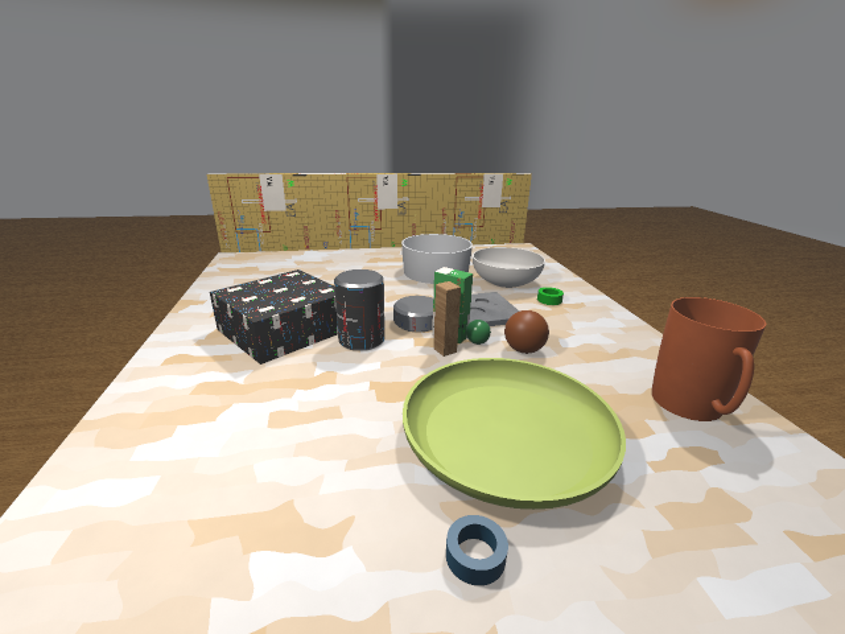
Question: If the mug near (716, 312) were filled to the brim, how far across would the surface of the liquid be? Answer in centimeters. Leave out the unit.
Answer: 9.2

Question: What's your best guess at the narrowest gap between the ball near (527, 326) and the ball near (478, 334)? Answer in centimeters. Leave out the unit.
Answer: 2.2

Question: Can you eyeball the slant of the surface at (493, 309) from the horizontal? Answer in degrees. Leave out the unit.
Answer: 2

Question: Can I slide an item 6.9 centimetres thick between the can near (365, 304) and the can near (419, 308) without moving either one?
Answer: no

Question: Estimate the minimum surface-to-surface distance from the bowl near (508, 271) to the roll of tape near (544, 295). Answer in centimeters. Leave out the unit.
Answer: 2.7

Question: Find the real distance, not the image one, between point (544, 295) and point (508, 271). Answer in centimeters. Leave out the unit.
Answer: 8.4

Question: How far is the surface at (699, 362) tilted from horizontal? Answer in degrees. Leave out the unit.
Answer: 88

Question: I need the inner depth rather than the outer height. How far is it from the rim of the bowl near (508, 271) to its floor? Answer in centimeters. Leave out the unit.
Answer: 5.5

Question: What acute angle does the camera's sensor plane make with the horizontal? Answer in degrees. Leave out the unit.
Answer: 64

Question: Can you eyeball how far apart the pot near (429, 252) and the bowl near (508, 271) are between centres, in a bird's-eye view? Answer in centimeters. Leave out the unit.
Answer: 16.2

